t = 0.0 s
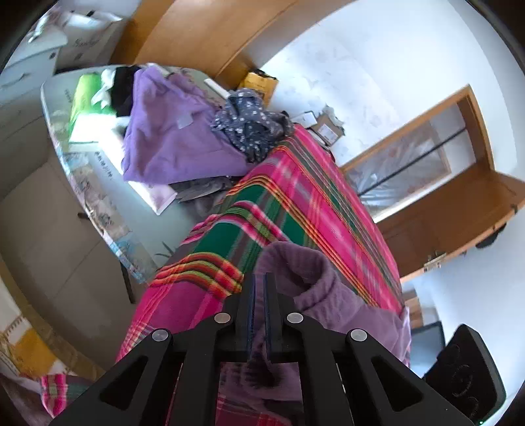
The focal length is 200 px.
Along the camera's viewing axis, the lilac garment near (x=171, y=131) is 273 millimetres out.
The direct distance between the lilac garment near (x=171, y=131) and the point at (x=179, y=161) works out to 59 millimetres.
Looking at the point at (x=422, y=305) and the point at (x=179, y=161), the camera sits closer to the point at (x=179, y=161).
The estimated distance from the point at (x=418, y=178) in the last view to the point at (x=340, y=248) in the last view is 1904 millimetres.
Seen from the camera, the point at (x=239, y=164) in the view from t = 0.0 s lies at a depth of 368 millimetres.
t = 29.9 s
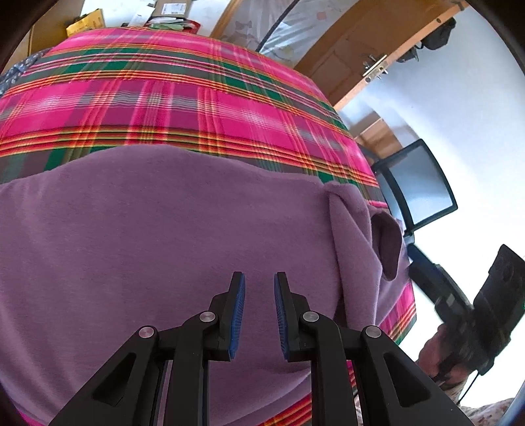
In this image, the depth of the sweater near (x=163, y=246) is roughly 125 millimetres.
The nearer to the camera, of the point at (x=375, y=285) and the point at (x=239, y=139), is the point at (x=375, y=285).
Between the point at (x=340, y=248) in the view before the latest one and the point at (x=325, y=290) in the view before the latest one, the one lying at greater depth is the point at (x=340, y=248) in the view before the latest one.
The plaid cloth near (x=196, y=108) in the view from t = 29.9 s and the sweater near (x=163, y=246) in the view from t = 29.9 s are 179 millimetres apart.
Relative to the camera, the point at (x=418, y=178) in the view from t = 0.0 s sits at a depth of 1511 millimetres.
